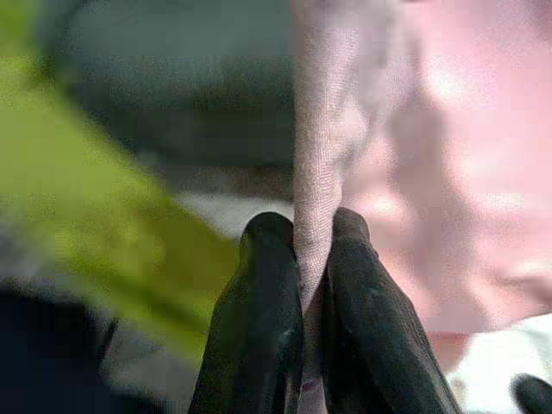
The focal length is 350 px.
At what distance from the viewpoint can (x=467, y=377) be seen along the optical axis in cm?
62.8

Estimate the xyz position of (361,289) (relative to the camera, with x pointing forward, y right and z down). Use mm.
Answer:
(63, 15, 15)

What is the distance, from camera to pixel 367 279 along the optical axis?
0.064m

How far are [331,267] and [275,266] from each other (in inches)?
0.46

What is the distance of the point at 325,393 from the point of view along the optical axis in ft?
0.231

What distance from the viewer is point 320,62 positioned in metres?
0.065

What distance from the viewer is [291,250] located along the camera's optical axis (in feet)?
0.234

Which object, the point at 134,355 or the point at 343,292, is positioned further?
the point at 134,355

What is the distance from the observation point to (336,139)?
0.231ft

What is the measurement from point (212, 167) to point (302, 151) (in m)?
0.947

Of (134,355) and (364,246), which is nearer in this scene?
(364,246)

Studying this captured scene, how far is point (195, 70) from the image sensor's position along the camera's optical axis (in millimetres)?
615

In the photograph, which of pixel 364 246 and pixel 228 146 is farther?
pixel 228 146

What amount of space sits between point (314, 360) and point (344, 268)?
21 mm

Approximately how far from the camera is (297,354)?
2.29 inches

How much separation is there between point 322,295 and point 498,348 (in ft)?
2.410

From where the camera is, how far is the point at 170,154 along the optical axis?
918 millimetres

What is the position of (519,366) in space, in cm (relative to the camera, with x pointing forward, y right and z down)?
(61.9, 43.4, 28.7)

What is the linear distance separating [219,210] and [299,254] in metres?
0.869

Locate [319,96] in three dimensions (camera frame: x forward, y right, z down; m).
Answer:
(0.065, 0.008, -0.021)
